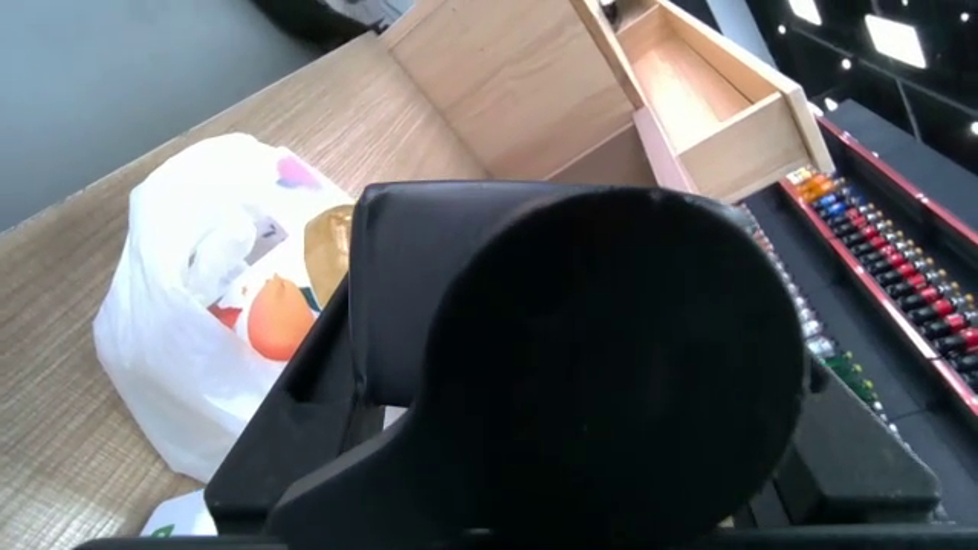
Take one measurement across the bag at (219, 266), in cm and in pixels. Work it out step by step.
Real size ≈ 18.1 cm
Edges: (164, 459), (256, 140)
Size in pixels = √((256 - 164)² + (459 - 140)²) = 332 px
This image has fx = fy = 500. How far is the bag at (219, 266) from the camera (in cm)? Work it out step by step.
Distance = focal length × real size / size in pixels = 500 × 18.1 / 332 = 27.3 cm
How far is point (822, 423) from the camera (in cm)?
7.9
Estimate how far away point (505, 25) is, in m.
0.699
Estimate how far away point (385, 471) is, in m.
0.059
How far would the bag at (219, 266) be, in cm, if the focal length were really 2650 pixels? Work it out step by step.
Distance = focal length × real size / size in pixels = 2650 × 18.1 / 332 = 144.5 cm
